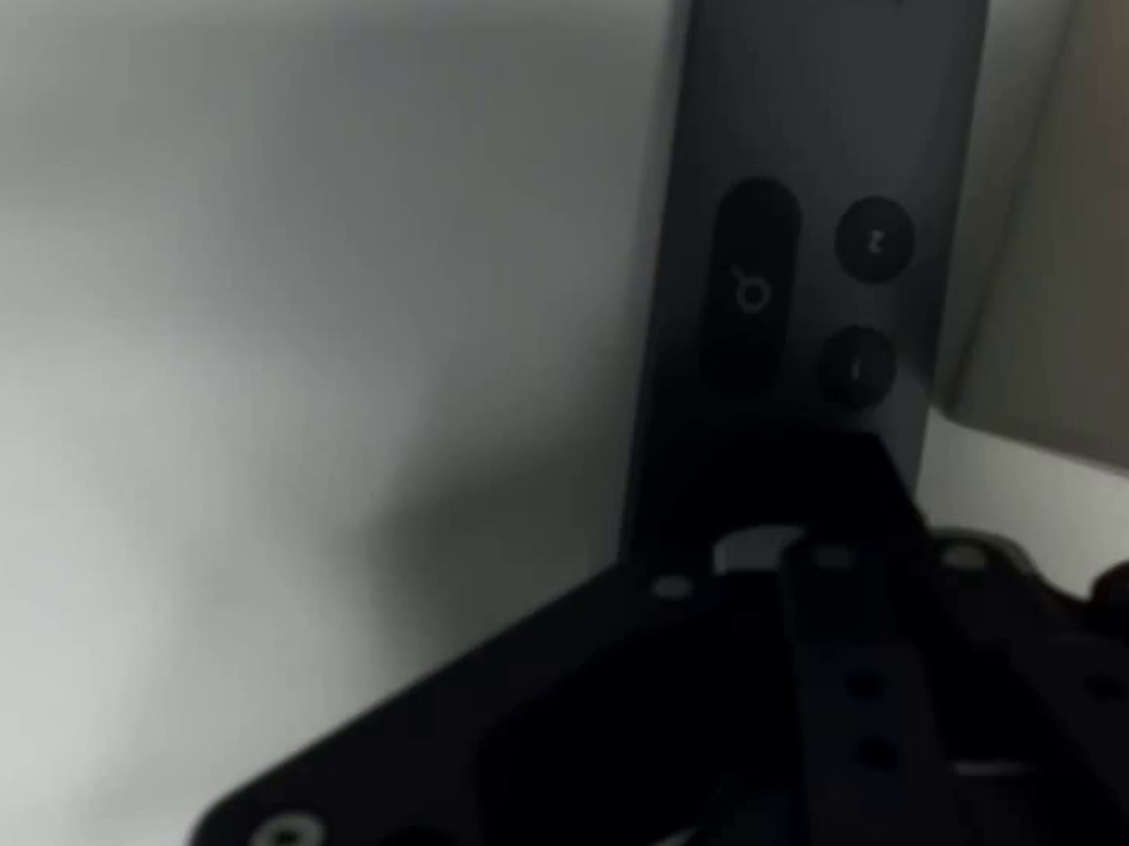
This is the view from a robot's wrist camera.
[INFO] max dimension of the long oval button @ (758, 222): 3.2 cm.
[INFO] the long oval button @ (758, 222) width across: 1.3 cm.
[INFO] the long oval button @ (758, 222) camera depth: 16.9 cm.
